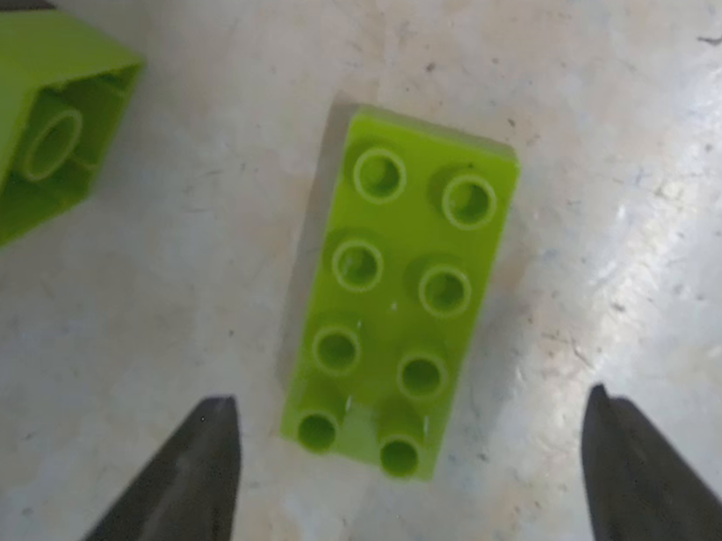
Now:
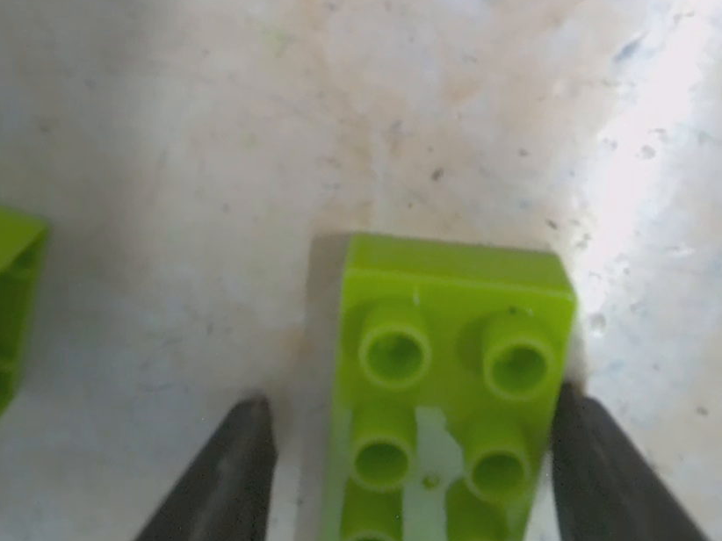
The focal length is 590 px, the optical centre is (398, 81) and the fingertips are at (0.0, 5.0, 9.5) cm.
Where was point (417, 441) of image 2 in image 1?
[387, 254]
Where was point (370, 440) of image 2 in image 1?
[351, 245]
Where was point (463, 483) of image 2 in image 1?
[417, 300]
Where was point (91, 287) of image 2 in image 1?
[163, 117]
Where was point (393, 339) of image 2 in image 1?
[380, 162]
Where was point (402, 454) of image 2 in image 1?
[374, 262]
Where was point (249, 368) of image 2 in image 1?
[267, 205]
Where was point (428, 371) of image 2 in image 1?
[402, 193]
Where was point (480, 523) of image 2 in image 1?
[426, 339]
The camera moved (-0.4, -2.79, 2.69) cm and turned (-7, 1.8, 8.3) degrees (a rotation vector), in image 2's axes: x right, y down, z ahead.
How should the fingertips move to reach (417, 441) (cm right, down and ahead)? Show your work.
In image 1: (387, 254)
Lens distortion: small
Corrected for the turn = (387, 254) rotated by (7, -1.8, -8.3) degrees = (388, 179)
Parallax in y = 179 - 441 = -262 px
Pixels from centre = 179 - 81 = 98 px
Depth = (focal length * move down - pixels from centre * move ahead) / parallax = (590 * (-2.79) - 98 * 2.69) / (-262) = (-1646.1 - 263.62) / (-262) = -1909.72 / (-262) = 7.3 cm
Right of the camera: about 0.2 cm
Down from the camera: about 4.1 cm
From the fingertips = (right, down, depth) - fingertips = (0.2, 4.1, 7.3) - (0.0, 5.0, 9.5) = (0.2, -0.9, -2.2) cm
Between the fingers? no
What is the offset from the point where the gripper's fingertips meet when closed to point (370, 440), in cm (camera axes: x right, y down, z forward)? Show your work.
In image 1: (351, 245)
Lens distortion: small
Corrected for the turn = (351, 245) rotated by (7, -1.8, -8.3) degrees = (352, 176)
Parallax in y = 176 - 440 = -264 px
Pixels from centre = 176 - 81 = 95 px
Depth = (focal length * move down - pixels from centre * move ahead) / parallax = (590 * (-2.79) - 95 * 2.69) / (-264) = (-1646.1 - 255.55) / (-264) = -1901.65 / (-264) = 7.2 cm
Right of the camera: about -0.4 cm
Down from the camera: about 4.1 cm
From the fingertips = (right, down, depth) - fingertips = (-0.4, 4.1, 7.2) - (0.0, 5.0, 9.5) = (-0.4, -0.9, -2.3) cm
Between the fingers? no
